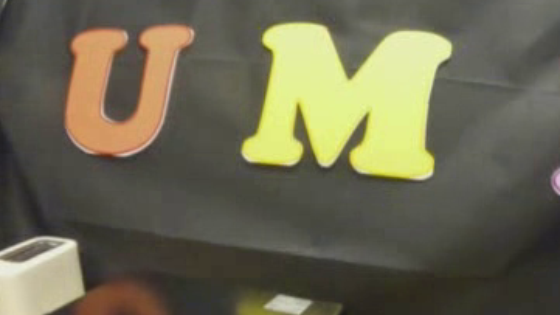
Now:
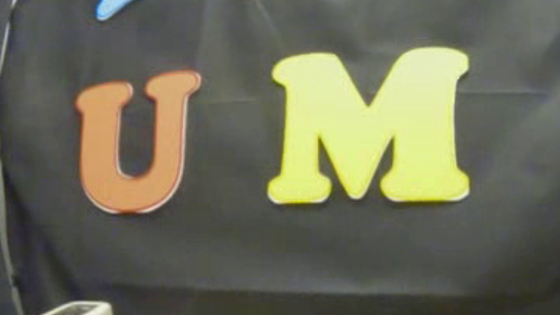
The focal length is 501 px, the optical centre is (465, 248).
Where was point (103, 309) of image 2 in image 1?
[69, 247]
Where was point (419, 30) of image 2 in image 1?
[409, 13]
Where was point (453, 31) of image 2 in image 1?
[442, 19]
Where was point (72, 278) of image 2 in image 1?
[41, 213]
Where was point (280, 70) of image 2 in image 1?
[270, 35]
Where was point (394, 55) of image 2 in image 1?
[381, 34]
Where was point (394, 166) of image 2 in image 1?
[365, 140]
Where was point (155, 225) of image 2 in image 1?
[129, 170]
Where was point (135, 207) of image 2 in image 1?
[113, 150]
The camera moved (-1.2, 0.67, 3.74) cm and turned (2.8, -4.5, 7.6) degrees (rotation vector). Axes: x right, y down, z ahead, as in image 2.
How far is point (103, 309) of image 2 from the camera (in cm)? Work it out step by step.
In image 1: (69, 247)
Lens distortion: too large to triangulate
Depth ≈ 72.6 cm
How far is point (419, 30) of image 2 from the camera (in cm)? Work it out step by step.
In image 1: (409, 13)
Lens distortion: too large to triangulate
Depth ≈ 76.2 cm
